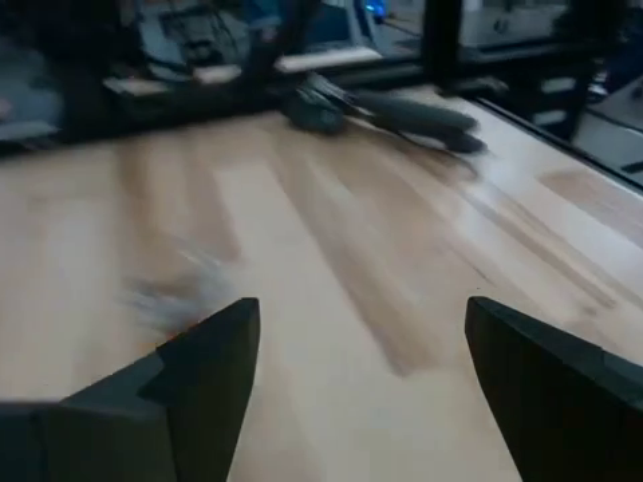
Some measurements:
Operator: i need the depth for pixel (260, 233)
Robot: Roughly 28.6 centimetres from the viewpoint.
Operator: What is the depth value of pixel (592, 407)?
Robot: Somewhere near 6.3 centimetres.
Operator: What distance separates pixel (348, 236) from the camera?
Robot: It's 27.9 centimetres away.
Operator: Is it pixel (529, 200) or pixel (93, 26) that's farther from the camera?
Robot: Pixel (93, 26) is deeper.
